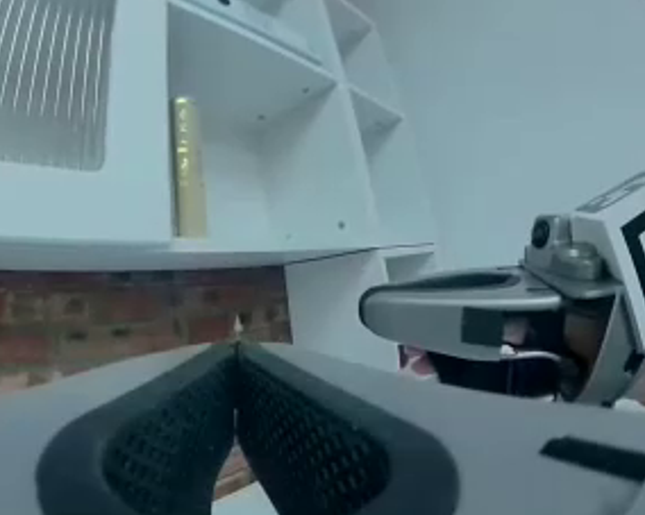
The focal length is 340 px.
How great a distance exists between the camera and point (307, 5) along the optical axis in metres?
0.707

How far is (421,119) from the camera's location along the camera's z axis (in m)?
1.102

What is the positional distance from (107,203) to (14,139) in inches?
3.75

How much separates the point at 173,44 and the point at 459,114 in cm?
91.6

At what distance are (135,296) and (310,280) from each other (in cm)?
37.8

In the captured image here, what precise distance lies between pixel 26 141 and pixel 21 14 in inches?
5.41

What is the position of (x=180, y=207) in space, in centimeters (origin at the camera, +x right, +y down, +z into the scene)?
(-18.8, -6.3, 42.6)

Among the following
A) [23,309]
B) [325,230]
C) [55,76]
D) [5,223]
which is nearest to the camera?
[5,223]

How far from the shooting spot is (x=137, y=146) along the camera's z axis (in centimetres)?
26.3

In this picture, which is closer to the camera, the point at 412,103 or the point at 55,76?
the point at 55,76

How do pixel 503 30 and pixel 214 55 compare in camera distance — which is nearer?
pixel 214 55

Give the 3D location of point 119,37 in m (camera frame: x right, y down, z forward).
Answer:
(-0.195, -0.216, 0.251)

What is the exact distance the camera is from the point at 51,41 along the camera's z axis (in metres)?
0.207

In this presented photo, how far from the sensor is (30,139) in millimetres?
198

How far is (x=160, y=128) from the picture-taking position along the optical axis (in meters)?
0.281

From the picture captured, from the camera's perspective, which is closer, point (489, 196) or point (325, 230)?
point (325, 230)

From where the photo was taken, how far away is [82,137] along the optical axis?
0.757 feet

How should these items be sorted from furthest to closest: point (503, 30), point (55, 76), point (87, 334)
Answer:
point (503, 30), point (87, 334), point (55, 76)

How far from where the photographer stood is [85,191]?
0.745ft

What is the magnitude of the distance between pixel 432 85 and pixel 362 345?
2.867ft

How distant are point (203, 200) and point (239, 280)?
0.361m

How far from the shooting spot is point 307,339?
80.8 centimetres

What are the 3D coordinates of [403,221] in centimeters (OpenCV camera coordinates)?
(22.5, -9.7, 97.2)
